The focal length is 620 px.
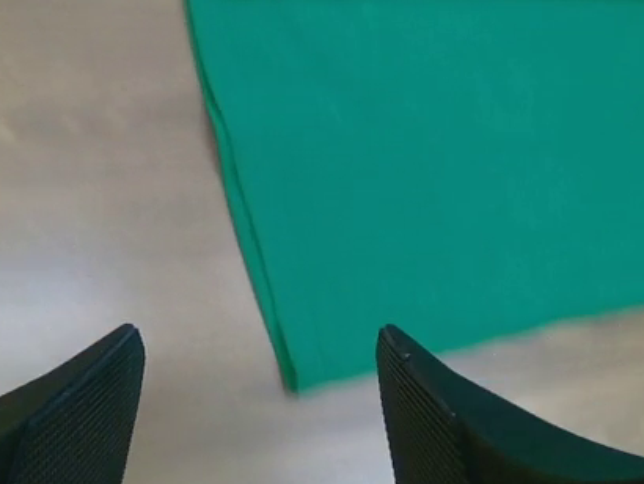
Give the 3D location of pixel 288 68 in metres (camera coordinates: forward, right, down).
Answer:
(0.337, -0.019, -0.094)

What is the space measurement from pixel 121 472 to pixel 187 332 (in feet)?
0.562

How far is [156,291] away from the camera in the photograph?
0.973ft

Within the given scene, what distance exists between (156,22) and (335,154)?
116 mm

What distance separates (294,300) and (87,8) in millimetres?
182

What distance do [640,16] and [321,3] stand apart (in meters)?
0.233

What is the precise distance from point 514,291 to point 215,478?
199mm

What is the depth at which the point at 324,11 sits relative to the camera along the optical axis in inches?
13.79

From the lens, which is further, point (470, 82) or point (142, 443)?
point (470, 82)

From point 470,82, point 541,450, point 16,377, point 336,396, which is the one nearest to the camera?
point 541,450

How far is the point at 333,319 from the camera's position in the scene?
0.324m

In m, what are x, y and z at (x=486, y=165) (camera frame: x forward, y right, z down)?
(0.374, 0.097, -0.045)

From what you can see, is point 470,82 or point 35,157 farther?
point 470,82

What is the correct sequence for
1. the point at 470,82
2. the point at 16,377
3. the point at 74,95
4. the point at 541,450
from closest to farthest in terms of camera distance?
the point at 541,450, the point at 16,377, the point at 74,95, the point at 470,82

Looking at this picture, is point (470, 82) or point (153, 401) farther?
point (470, 82)

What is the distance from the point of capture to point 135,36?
0.312 metres

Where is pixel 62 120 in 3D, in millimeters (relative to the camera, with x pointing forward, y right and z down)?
(292, -126, -59)

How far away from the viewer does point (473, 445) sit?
79mm

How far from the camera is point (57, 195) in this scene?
0.286 metres

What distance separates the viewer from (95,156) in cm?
29.6

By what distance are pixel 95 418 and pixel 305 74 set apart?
263 mm

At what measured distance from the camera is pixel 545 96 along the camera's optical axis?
39.7 cm

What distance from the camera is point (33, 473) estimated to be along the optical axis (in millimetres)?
83
